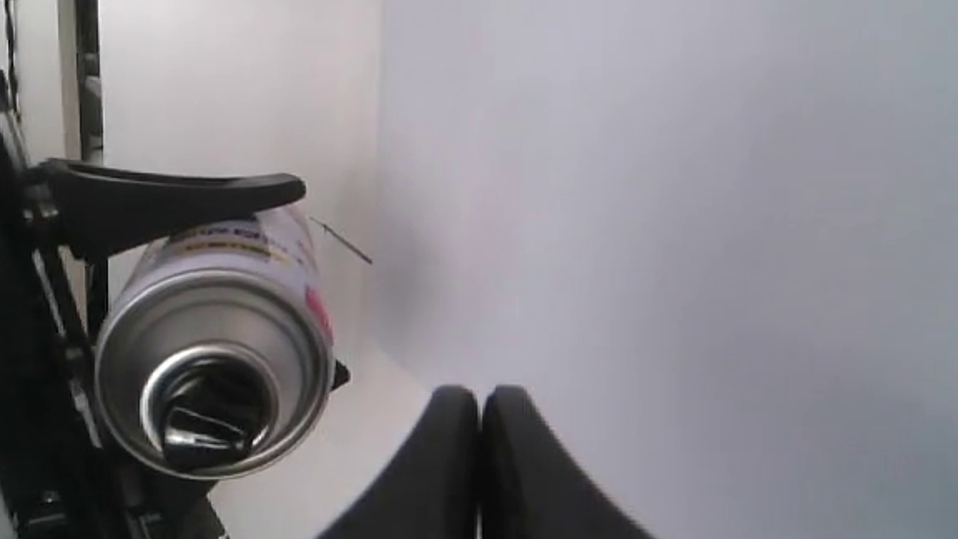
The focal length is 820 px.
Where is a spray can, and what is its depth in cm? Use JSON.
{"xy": [215, 363], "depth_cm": 20.1}
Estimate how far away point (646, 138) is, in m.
0.228
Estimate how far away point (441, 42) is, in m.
0.309
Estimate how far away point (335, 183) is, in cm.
40.1
